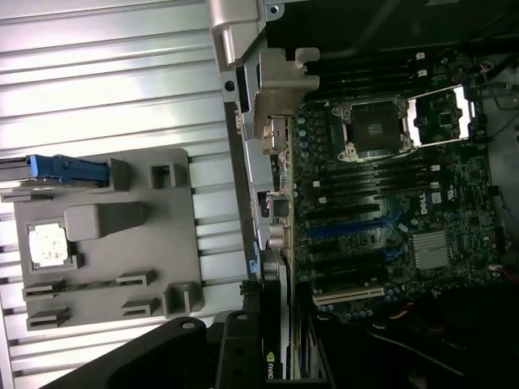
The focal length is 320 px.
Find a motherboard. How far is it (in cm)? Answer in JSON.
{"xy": [388, 170], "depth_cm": 39.4}
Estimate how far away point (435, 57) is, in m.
0.39
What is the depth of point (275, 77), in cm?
13.0
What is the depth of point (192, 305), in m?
0.38
